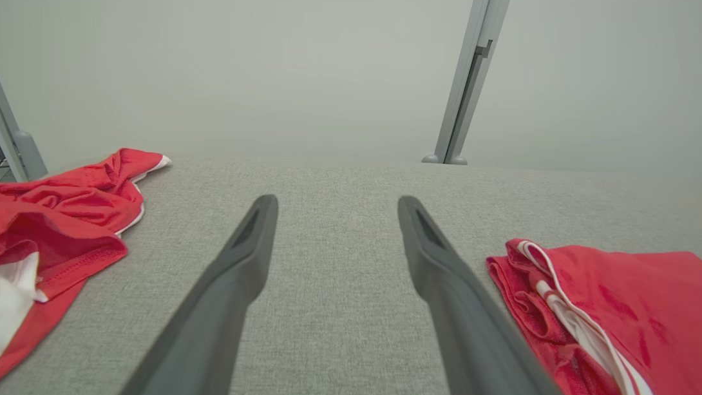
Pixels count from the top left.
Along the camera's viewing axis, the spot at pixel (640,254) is 276 mm out.
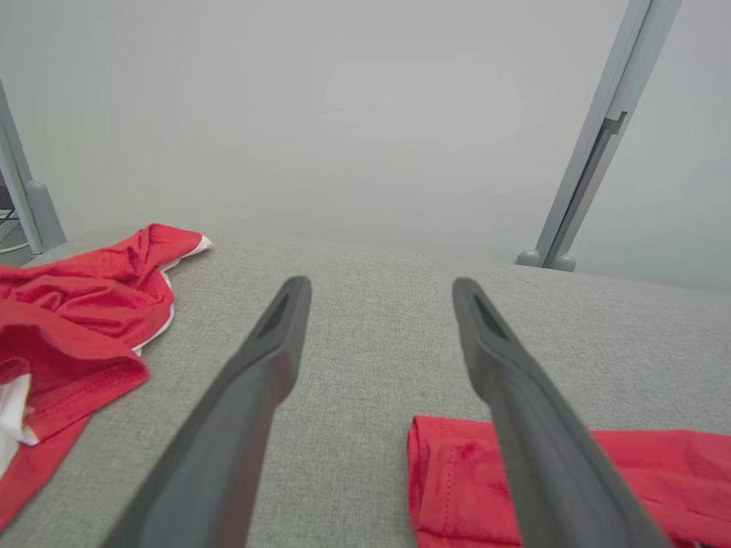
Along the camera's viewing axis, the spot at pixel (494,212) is 645 mm out.
